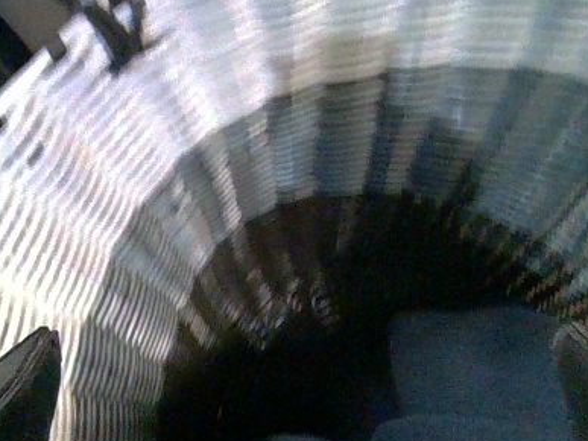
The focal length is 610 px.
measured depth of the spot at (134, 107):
10.9 in
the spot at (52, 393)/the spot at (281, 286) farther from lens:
the spot at (281, 286)
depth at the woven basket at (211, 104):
12.6 in
